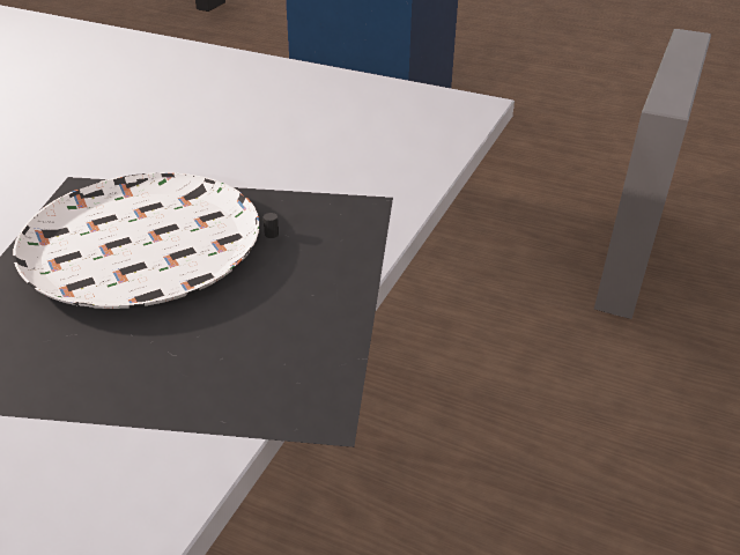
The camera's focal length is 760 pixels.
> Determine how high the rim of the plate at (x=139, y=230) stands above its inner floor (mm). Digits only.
16
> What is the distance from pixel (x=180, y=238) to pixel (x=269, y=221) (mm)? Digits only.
102
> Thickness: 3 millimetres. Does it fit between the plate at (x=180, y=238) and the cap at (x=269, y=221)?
Yes.
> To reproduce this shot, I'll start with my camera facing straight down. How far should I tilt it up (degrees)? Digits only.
53
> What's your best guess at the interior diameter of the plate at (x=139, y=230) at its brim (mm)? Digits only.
255
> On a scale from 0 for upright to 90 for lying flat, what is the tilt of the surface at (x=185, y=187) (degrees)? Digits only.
62
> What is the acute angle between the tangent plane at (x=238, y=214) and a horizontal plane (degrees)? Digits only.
25
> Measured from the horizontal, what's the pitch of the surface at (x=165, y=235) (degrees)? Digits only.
0
